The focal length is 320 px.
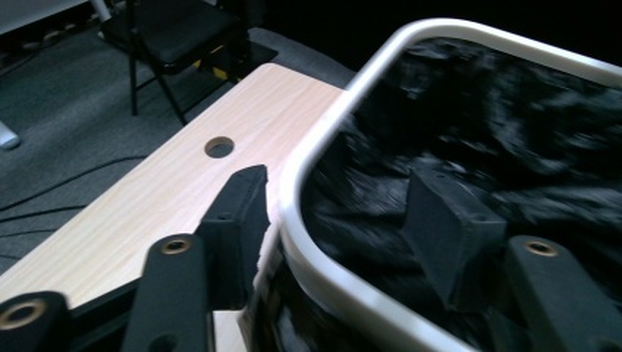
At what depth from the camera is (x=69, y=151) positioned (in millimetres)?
1362

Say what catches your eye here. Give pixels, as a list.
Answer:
- bag (515, 123)

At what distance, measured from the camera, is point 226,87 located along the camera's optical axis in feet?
5.452

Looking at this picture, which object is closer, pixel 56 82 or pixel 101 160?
pixel 101 160

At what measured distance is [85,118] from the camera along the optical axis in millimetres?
1487

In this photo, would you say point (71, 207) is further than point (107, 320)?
Yes

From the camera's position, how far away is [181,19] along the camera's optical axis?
119.1cm

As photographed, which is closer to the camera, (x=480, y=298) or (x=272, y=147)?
(x=480, y=298)

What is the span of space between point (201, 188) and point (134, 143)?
1.106 m

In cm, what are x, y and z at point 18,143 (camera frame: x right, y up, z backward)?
(-127.9, 14.5, -138.3)

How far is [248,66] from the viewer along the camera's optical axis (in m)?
1.705

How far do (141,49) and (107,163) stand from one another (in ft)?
1.773

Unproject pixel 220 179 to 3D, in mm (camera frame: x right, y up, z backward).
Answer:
(-140, -5, -498)

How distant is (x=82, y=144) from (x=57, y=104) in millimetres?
348

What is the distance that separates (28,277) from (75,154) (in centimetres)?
117.2

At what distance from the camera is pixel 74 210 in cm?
118.5

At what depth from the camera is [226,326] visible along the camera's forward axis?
37.1 cm

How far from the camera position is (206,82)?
1.684m
